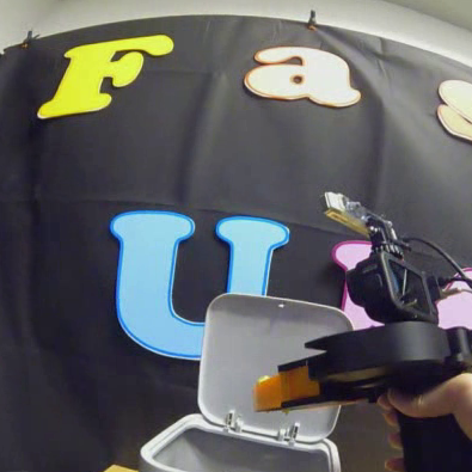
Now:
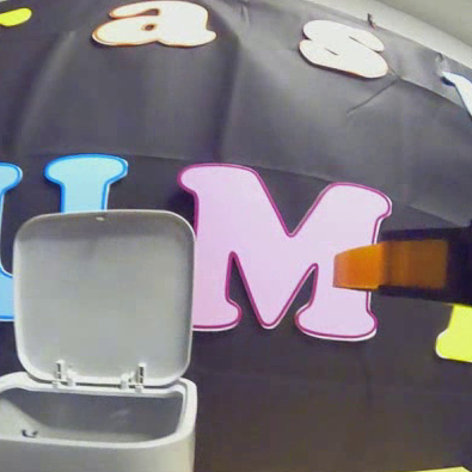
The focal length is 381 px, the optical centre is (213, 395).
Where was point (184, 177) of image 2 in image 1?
[338, 251]
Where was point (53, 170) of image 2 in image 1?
[223, 228]
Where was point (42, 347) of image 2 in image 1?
[219, 399]
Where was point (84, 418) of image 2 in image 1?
[241, 456]
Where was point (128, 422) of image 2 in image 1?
[274, 464]
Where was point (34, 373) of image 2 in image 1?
[208, 417]
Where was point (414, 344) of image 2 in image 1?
out of view
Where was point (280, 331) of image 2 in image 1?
hidden
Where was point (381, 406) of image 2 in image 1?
out of view
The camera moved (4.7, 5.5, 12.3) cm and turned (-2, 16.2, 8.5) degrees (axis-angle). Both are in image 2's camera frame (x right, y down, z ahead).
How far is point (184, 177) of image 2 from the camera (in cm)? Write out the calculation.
Match in image 1: (338, 251)
Lens distortion: too large to triangulate
Depth by eye ≈ 49.6 cm
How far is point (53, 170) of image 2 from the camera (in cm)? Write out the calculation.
Match in image 1: (223, 228)
Lens distortion: too large to triangulate
Depth by eye ≈ 45.9 cm
